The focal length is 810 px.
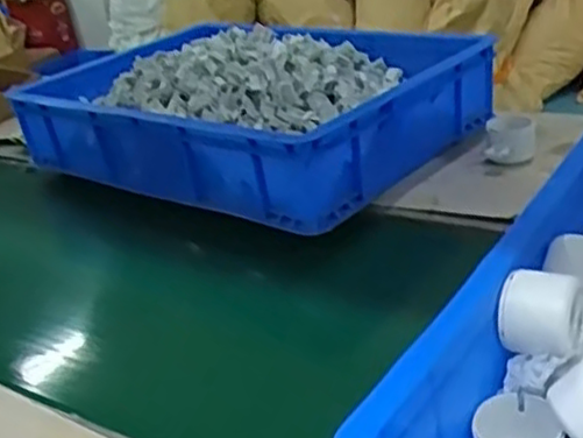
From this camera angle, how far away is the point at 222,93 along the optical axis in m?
1.020

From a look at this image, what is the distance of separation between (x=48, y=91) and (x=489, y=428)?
0.806m

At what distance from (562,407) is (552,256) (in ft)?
0.450

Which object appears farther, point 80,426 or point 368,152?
point 368,152

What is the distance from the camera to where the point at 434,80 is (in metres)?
0.979

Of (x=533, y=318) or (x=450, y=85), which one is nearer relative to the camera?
(x=533, y=318)

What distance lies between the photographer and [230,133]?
0.862 meters

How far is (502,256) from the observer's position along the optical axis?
578 mm

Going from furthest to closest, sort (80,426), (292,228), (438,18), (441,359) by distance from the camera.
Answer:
(438,18)
(292,228)
(80,426)
(441,359)

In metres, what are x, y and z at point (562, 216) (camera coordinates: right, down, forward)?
(0.221, -0.002, 0.654)

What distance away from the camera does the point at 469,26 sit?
2654mm

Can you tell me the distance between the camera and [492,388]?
553 mm

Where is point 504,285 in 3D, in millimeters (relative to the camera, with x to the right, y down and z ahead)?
(148, 46, 558)

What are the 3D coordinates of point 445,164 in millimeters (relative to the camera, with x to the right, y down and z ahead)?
(189, -67, 993)

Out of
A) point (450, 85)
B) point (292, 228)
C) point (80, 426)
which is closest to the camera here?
point (80, 426)

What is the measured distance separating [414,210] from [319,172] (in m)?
0.131

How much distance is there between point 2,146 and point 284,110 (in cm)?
52.7

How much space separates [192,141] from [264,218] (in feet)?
0.396

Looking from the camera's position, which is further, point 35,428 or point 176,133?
point 176,133

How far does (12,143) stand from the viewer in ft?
4.257

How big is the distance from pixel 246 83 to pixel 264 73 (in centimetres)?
2.9

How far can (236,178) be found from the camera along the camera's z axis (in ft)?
2.998

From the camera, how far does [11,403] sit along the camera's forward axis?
0.724 meters
